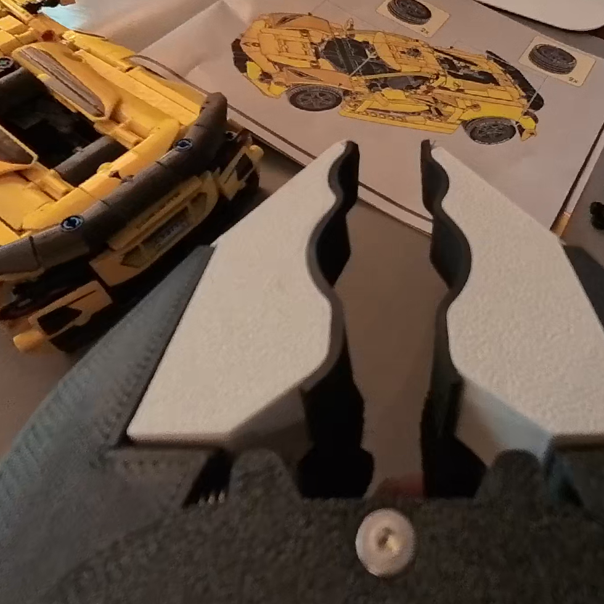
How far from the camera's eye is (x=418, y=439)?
19.2 centimetres

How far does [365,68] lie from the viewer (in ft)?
0.929

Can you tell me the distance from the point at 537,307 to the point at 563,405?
0.060 feet

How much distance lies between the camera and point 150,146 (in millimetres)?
207

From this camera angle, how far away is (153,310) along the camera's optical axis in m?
0.089

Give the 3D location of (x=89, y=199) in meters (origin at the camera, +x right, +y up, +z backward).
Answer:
(-0.076, 0.040, -0.197)

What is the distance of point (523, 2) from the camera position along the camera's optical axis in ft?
1.015

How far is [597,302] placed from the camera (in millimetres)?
76

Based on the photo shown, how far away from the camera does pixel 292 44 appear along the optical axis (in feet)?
0.964

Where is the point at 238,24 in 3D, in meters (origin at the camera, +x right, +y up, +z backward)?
(-0.041, 0.178, -0.301)

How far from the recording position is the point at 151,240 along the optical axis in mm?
208

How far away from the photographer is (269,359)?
78mm

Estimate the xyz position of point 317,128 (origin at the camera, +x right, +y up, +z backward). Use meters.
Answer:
(0.009, 0.096, -0.263)
